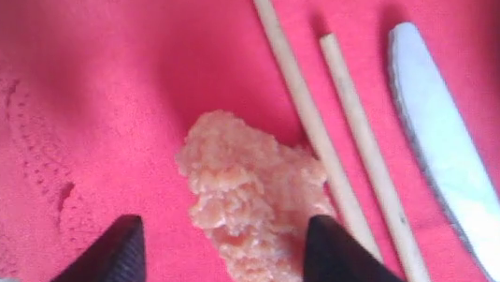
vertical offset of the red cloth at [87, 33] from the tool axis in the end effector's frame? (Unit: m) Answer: up 0.048
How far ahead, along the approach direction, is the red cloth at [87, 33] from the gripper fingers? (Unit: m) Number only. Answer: 0.037
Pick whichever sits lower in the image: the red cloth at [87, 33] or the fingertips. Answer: The fingertips.
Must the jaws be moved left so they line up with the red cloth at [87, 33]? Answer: Yes.
